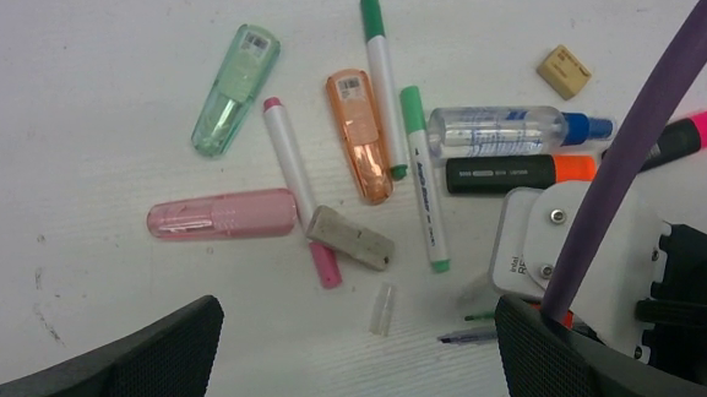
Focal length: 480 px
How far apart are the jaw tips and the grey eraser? It measures 141 mm.
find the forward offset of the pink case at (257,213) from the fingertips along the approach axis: About 123 mm along the axis.
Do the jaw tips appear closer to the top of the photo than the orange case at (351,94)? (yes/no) No.
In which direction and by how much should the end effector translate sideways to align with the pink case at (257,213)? Just about 62 mm left.
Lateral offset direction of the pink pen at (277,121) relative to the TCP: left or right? Left, judging by the image.
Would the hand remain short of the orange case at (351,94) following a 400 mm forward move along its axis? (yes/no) no
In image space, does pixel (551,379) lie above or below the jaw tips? In the image, pixel (551,379) is below the jaw tips.
